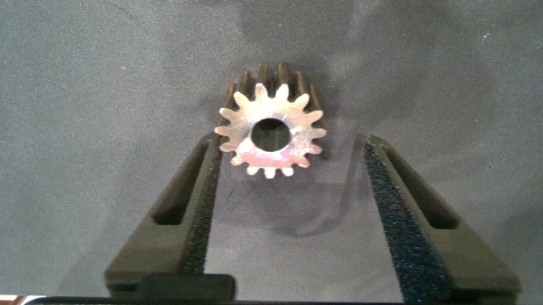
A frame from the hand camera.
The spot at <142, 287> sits 0.063 metres from the camera.
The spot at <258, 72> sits 0.114 metres from the camera.
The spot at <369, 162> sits 0.118 metres from the camera.
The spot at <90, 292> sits 0.220 metres from the camera.
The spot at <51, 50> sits 0.115 metres from the camera.
